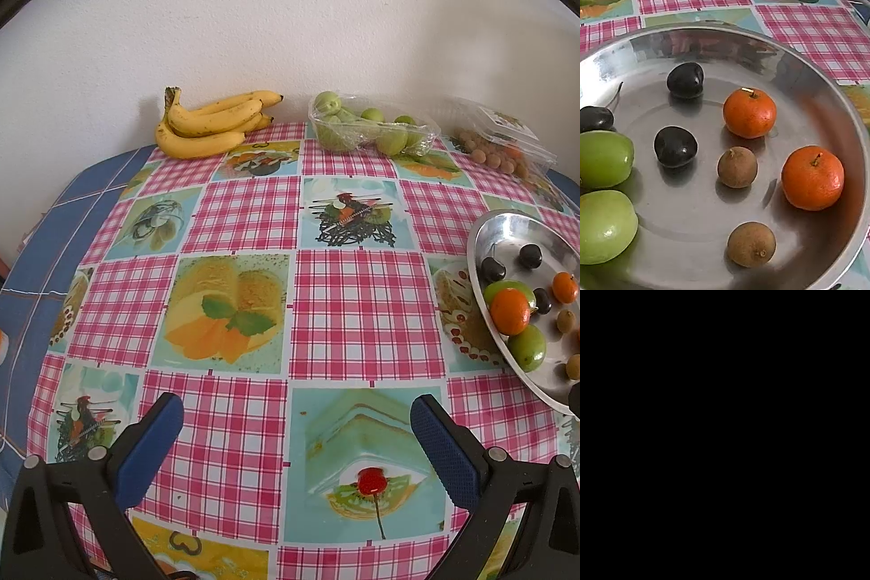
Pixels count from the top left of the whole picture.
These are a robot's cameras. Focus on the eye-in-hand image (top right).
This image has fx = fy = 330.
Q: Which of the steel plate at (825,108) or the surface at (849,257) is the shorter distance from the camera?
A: The surface at (849,257).
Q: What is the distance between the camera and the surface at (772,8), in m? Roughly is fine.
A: 0.34 m.
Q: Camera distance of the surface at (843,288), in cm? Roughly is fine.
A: 18 cm.
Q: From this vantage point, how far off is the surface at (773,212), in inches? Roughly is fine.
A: 8 in.
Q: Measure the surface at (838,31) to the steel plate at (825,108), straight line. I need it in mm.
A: 149 mm.
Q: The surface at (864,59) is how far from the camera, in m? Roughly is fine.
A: 0.31 m.
